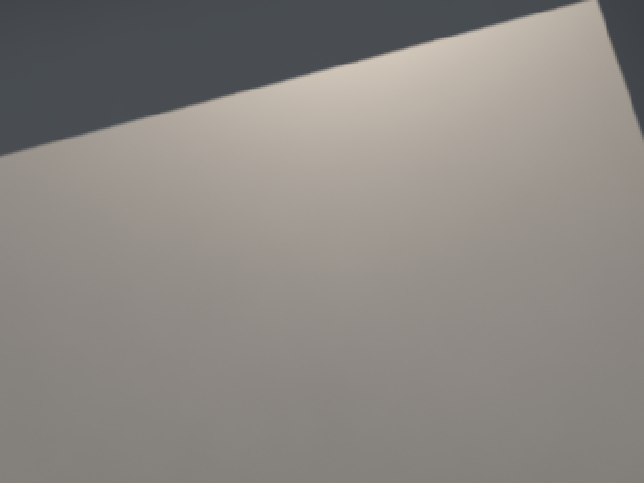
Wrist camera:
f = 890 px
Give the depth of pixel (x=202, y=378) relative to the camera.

about 0.264m

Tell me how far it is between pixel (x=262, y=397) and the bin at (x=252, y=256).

about 0.043m

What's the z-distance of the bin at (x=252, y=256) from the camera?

about 0.271m

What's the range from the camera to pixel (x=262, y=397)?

about 0.264m

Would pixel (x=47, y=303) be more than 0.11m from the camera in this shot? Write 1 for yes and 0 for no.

1

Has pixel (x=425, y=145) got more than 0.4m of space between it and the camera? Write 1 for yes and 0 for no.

0

